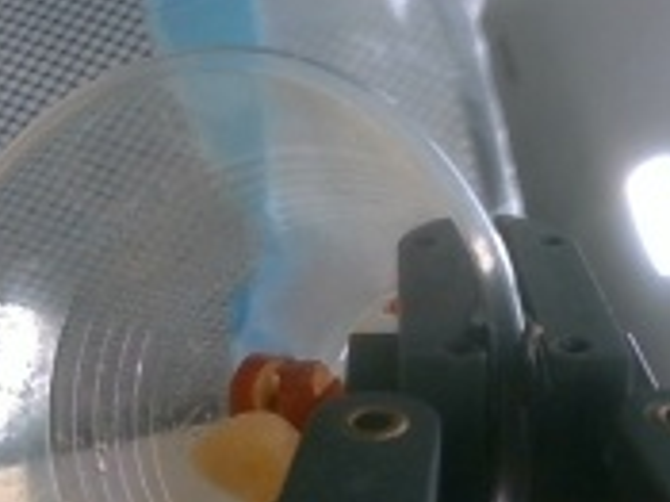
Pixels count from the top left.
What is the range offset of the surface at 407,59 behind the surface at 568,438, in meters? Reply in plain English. Behind the surface at 568,438, at a greater camera distance, sits the surface at 407,59, by 0.117 m.
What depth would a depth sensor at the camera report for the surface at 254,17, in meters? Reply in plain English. The camera is separated from the surface at 254,17 by 0.178 m.
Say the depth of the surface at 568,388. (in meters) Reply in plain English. In camera coordinates, the surface at 568,388 has a depth of 0.074 m.
